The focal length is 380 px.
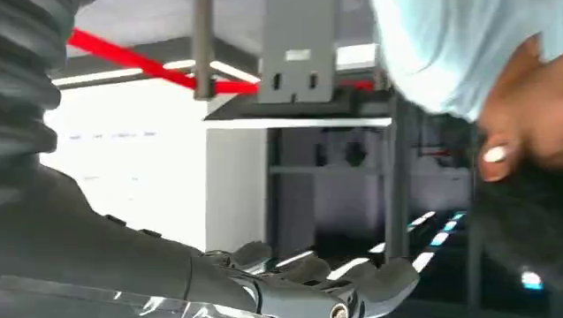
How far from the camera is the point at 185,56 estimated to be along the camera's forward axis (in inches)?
118.51

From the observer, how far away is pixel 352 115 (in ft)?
3.07

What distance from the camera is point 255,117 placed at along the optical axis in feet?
3.23

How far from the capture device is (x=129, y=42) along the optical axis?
9.941 feet

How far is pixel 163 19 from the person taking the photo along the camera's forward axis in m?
2.68

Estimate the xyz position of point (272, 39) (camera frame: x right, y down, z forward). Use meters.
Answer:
(-0.021, -0.318, 1.037)

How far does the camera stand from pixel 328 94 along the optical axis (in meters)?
0.97

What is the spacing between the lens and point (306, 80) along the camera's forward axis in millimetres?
991

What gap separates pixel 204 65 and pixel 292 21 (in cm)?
47.8

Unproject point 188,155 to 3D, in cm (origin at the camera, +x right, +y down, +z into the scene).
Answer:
(-68.4, -2.0, 292.0)

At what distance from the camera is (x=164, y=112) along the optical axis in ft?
9.89

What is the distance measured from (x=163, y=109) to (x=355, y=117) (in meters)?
2.37

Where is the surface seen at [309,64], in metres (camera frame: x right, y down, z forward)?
(0.075, -0.245, 0.997)

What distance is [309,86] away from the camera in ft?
3.23
